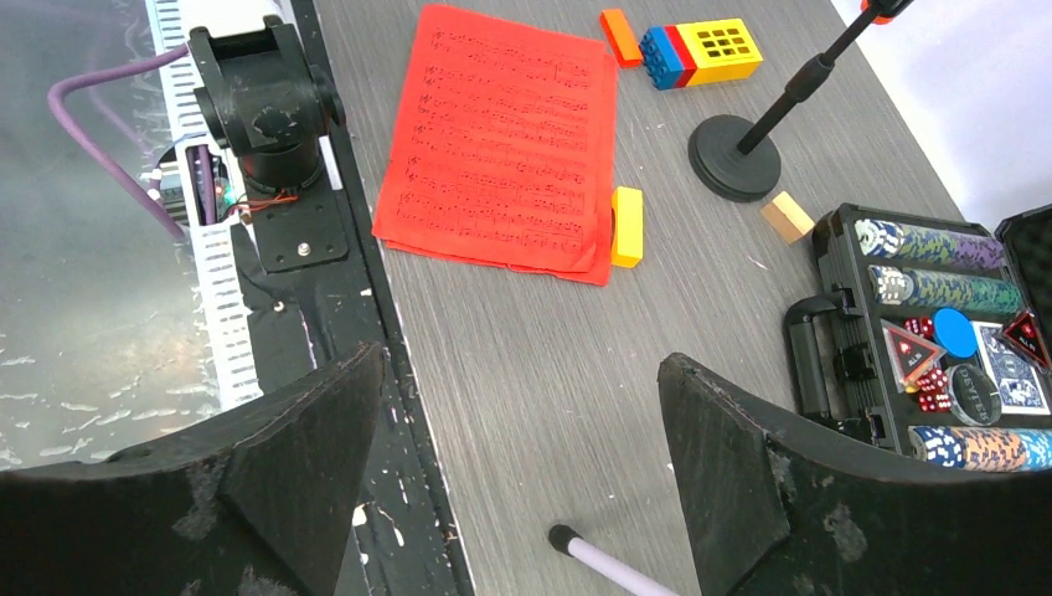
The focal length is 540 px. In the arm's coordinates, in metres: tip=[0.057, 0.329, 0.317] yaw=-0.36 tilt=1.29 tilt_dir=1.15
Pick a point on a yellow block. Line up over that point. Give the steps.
Yellow block: at (625, 251)
Spot straight below the gripper: (443, 468)
Gap right in the picture ≈ 0.156 m
Gap up in the picture ≈ 0.196 m
Picture right, in the arm's axes = (cos(yaw), sin(yaw)) = (cos(-0.36), sin(-0.36)) = (0.936, -0.352)
Picture up, in the arm's axes = (-sin(yaw), cos(yaw)) = (0.352, 0.936)
Move = gap right * picture right + gap up * picture up = 0.156 * (0.936, -0.352) + 0.196 * (0.352, 0.936) = (0.215, 0.129) m
Goal = tip + move = (0.057, 0.329) + (0.215, 0.129) = (0.272, 0.458) m
Distance to move = sqrt(0.215^2 + 0.129^2) = 0.251 m
Lined up before the move (within 0.02 m)? 0.251 >= 0.02, so no
